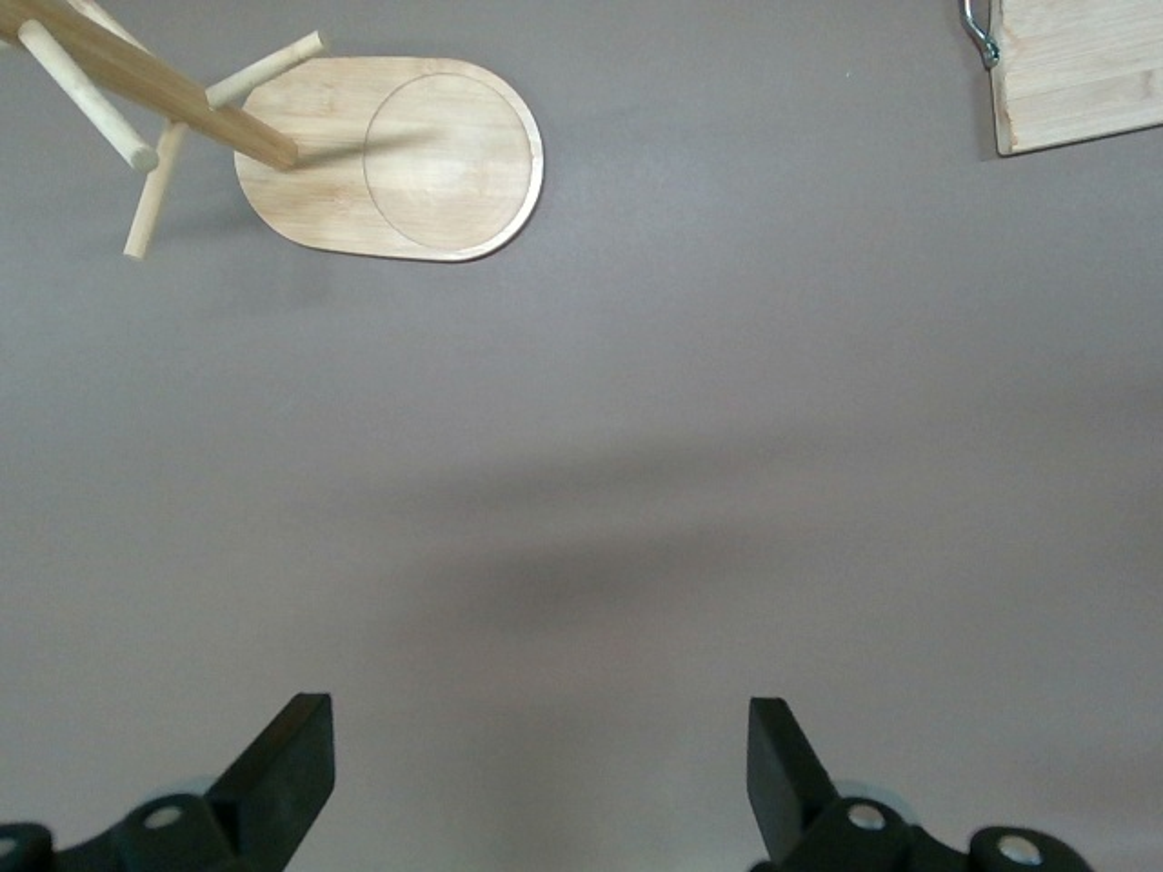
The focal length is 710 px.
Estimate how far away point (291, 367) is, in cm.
53.2
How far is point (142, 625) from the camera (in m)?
0.572
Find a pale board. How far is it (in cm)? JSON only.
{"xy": [422, 162], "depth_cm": 49.7}
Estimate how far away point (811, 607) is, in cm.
57.0
